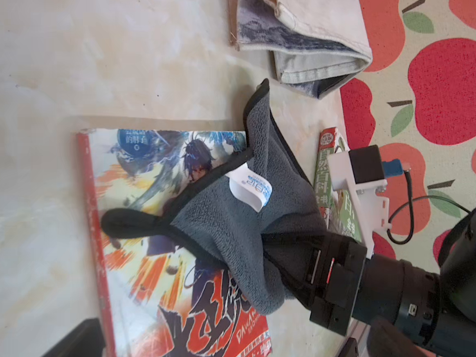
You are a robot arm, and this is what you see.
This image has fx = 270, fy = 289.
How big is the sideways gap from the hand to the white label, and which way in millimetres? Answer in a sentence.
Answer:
It's 14 mm to the right.
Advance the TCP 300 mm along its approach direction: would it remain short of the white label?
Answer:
no
